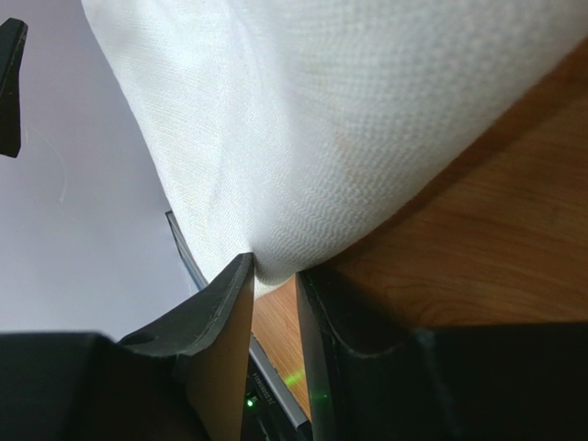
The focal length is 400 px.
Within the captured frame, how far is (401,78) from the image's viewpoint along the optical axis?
0.212ft

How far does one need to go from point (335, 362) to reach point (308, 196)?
43 millimetres

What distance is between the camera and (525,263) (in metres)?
0.06

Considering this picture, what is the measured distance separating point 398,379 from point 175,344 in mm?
38

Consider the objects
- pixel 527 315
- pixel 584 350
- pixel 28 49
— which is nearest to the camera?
pixel 584 350

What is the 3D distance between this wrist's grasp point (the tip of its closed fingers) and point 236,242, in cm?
2.7

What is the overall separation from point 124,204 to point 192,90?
413 millimetres

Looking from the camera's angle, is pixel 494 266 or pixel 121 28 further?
pixel 121 28

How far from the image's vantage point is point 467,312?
3.13 inches

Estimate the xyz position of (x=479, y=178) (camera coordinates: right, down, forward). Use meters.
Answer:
(0.030, -0.007, 0.065)

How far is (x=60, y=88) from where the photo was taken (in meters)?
0.43

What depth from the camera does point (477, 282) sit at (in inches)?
2.91

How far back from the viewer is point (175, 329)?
7.8 cm

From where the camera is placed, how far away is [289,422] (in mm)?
303

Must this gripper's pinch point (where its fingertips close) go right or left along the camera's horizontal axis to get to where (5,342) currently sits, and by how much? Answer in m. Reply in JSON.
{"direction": "left", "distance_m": 0.019}

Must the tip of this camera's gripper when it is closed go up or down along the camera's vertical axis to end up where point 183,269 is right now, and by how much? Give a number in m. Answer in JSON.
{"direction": "down", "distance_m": 0.062}

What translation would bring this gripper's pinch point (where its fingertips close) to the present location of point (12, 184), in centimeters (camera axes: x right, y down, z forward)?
(-33.1, -6.0, 30.8)

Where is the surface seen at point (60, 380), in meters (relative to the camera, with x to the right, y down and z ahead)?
(-0.019, 0.013, 0.031)

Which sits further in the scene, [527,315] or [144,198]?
[144,198]

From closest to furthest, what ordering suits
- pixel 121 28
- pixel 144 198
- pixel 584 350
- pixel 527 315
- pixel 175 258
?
1. pixel 584 350
2. pixel 527 315
3. pixel 121 28
4. pixel 144 198
5. pixel 175 258

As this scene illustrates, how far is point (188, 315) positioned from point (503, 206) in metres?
0.07

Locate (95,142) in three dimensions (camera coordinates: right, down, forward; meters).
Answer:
(-0.245, -0.096, 0.477)

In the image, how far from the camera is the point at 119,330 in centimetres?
62.7

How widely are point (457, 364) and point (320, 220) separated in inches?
2.87

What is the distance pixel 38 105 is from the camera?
0.43 m

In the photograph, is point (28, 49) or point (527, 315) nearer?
point (527, 315)
